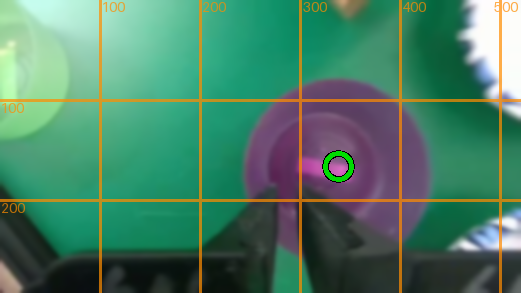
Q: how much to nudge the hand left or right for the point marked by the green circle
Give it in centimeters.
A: Right: 4.7 cm.
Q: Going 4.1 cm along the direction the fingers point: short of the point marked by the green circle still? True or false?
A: True.
